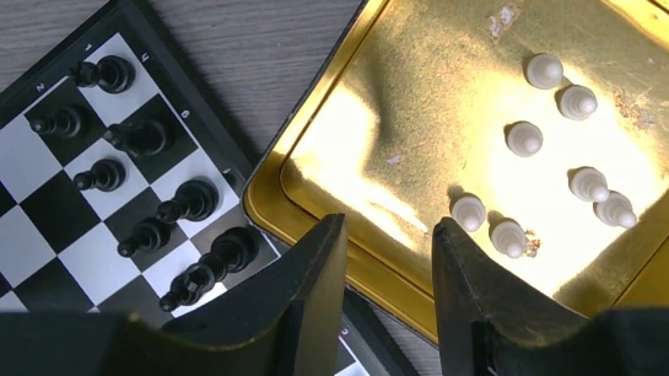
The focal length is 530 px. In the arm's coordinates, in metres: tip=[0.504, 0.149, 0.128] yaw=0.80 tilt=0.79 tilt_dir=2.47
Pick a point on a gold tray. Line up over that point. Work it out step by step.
Gold tray: pixel (435, 82)
Going straight down, the gripper lands at: (409, 180)
Gap right in the image ≈ 0.011 m
Gap up in the image ≈ 0.046 m
Image right, in the arm's axes = (cos(yaw), sin(yaw)) = (cos(0.80), sin(0.80)) = (0.697, 0.717)
Image up, in the arm's axes = (-sin(yaw), cos(yaw)) = (-0.717, 0.697)
Move = gap right * image right + gap up * image up = 0.011 * (0.697, 0.717) + 0.046 * (-0.717, 0.697) = (-0.025, 0.040) m
New position = tip + move = (0.504, 0.149) + (-0.025, 0.040) = (0.479, 0.189) m
Distance to move = sqrt((-0.025)^2 + 0.040^2) = 0.047 m
Lined up before the move (within 0.02 m)? 0.047 >= 0.02, so no
